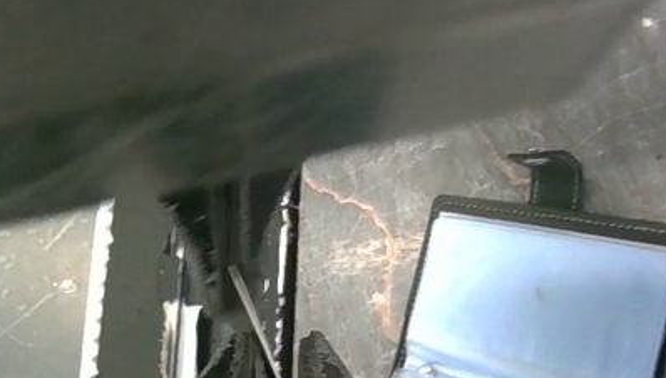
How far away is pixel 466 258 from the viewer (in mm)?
308

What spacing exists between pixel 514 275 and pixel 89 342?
236 millimetres

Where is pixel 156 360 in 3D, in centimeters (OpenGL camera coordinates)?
(-9.3, -9.0, -36.8)

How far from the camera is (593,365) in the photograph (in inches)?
10.84

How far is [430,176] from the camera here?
33.7 centimetres

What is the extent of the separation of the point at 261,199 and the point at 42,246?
0.328 m

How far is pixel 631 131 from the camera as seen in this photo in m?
0.305

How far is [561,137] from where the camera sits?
317 mm

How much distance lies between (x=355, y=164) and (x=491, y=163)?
2.60 inches

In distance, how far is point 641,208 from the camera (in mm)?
294

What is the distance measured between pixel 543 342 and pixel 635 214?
63 millimetres

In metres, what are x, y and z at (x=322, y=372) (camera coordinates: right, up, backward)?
(-0.002, -0.029, -0.114)

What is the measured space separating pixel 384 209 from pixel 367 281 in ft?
0.114

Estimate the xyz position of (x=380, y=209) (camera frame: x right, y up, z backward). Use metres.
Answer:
(0.022, -0.010, -0.343)

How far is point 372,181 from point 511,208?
0.224ft

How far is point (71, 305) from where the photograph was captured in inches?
15.97

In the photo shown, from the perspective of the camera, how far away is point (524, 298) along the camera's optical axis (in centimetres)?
29.3

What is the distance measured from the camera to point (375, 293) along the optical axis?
0.331 metres
